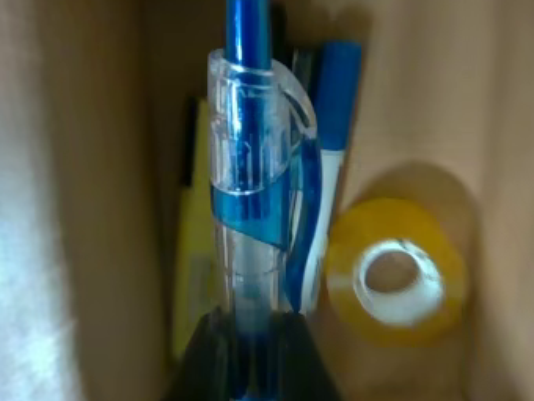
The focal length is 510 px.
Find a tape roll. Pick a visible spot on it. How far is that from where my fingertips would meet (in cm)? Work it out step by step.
Where the fingertips would meet: pixel (255, 338), depth ≈ 9.5 cm
Tape roll: pixel (402, 316), depth ≈ 20.2 cm
Ahead = object depth - fingertip depth = 20.2 - 9.5 = 10.7 cm
Right of the fingertips ≈ 5.9 cm
Down from the fingertips ≈ 3.1 cm
Straight-line distance = √(ahead² + right² + down²) = √(10.7² + 5.9² + 3.1²) = 12.6 cm
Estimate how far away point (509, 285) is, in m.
0.203
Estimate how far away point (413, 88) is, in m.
0.186
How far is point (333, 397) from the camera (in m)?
0.063
